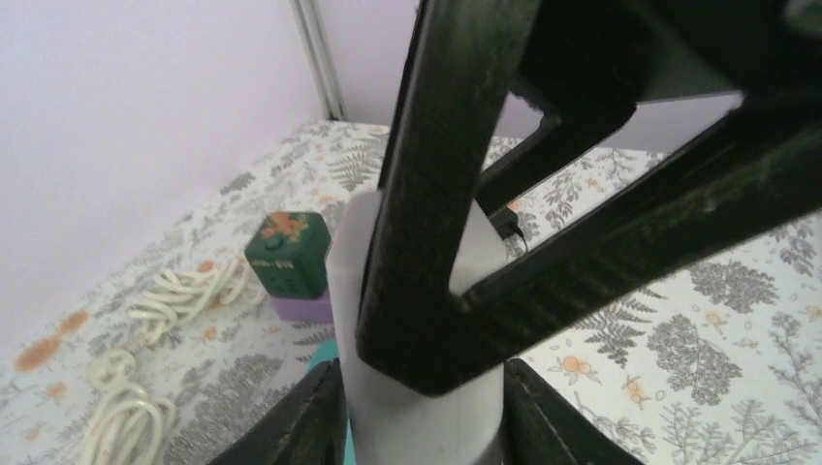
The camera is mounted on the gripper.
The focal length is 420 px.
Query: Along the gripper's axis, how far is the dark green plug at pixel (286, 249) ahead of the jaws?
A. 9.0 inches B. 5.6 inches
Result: A. 9.0 inches
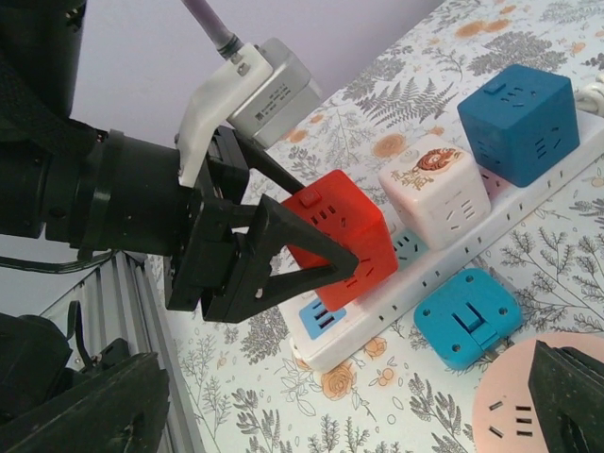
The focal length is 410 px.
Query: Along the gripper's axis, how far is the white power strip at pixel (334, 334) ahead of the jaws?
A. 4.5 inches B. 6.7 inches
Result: B. 6.7 inches
